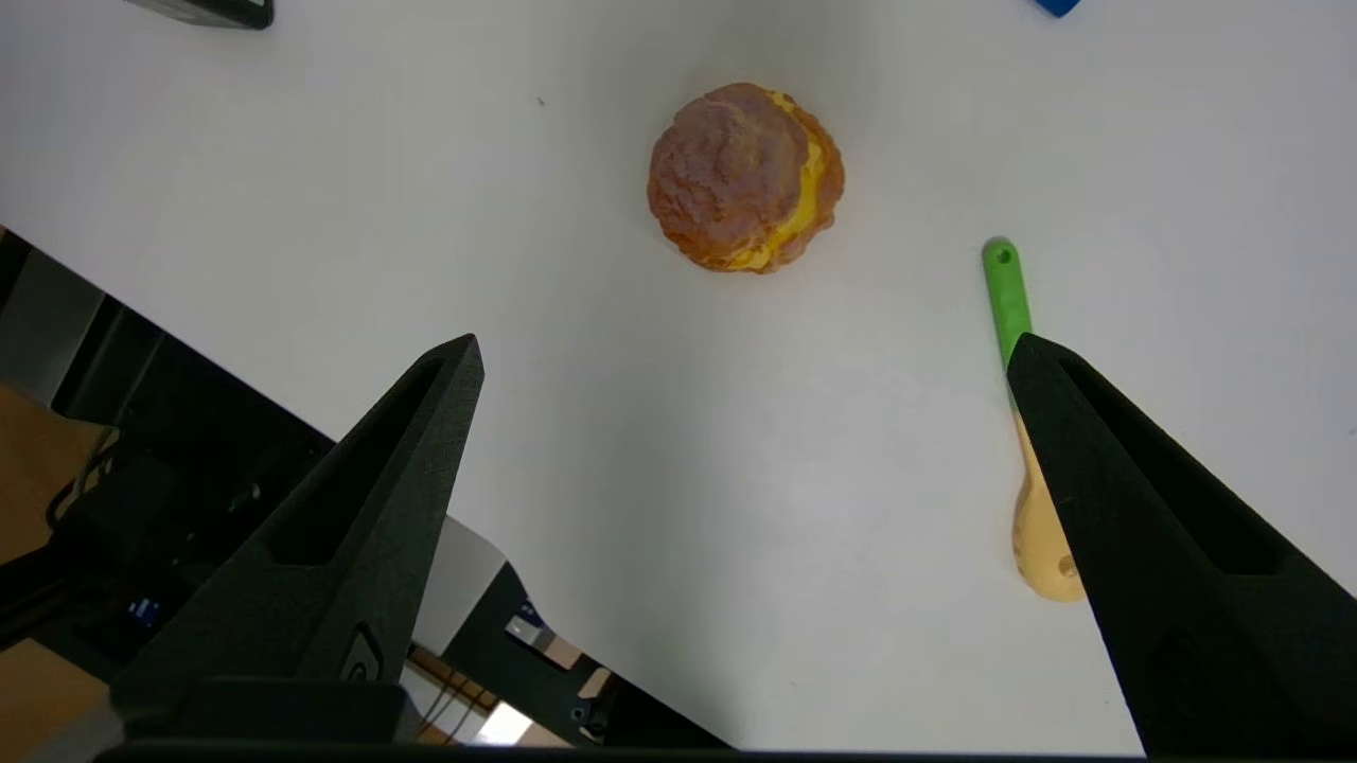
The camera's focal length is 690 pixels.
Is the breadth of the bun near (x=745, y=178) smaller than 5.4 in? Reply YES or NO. YES.
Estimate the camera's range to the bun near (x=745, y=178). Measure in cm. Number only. 25.1
